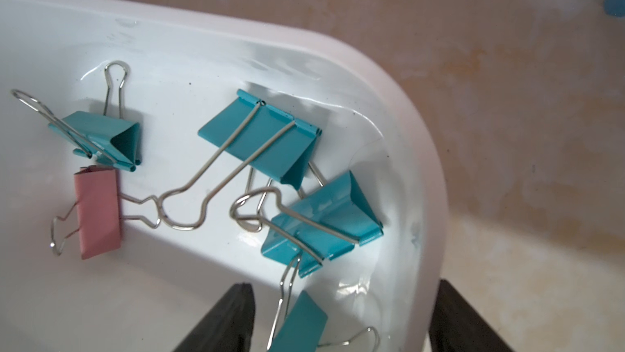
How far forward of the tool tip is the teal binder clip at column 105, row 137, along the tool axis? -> 90 mm ahead.
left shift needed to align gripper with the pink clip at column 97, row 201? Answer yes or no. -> Yes
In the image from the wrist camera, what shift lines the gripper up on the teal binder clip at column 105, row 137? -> Move 141 mm to the left and 18 mm up to align with the teal binder clip at column 105, row 137.
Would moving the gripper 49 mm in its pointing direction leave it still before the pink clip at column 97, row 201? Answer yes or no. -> Yes
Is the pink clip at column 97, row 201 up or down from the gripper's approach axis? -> For pointing at the pink clip at column 97, row 201, the required vertical shift in the end effector's frame is down.
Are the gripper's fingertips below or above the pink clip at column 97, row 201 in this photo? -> The gripper's fingertips appear below the pink clip at column 97, row 201 in the photo.
